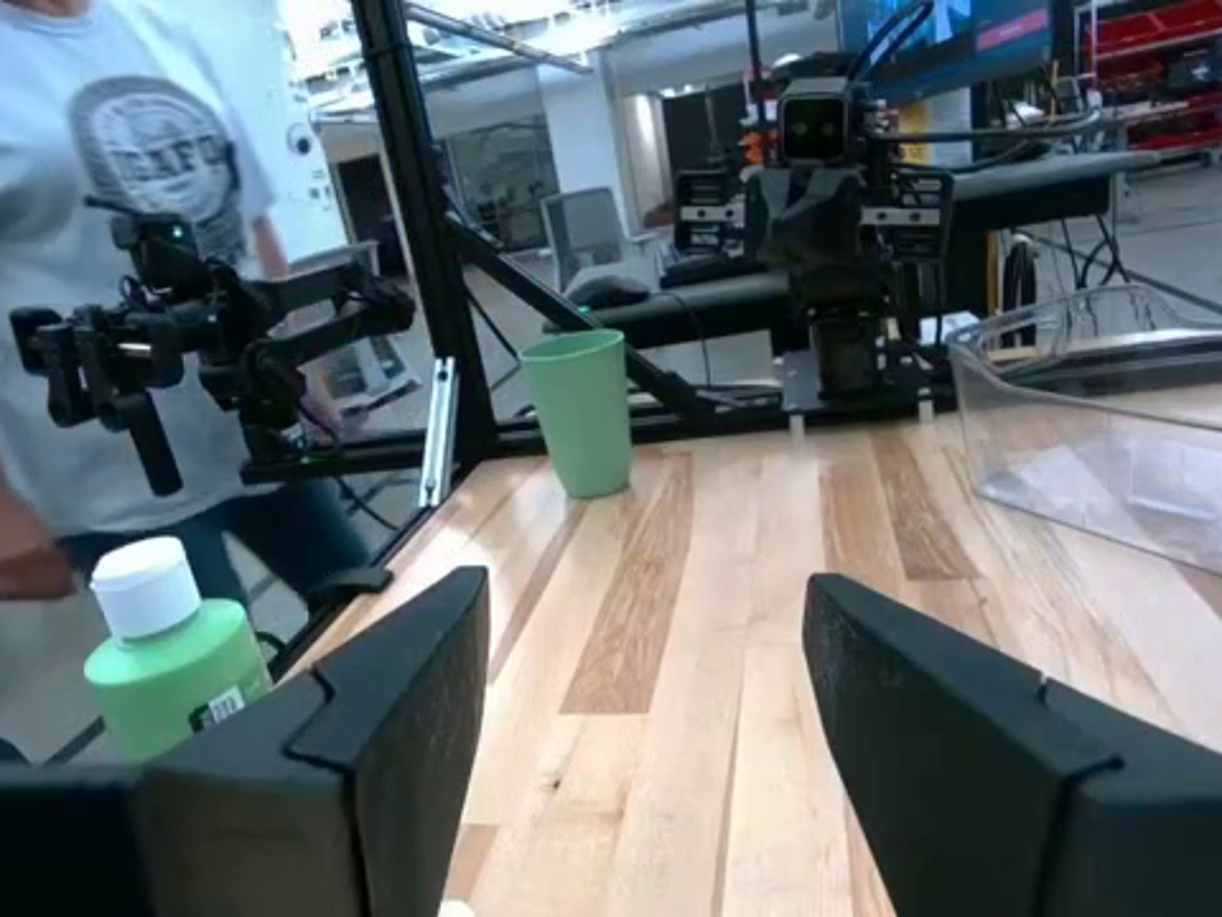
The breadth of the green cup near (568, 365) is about 0.071 m.
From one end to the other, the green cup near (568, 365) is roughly 0.137 m.
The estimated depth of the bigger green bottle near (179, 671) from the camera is 0.246 m.
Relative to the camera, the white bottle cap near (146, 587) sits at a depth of 0.246 m.
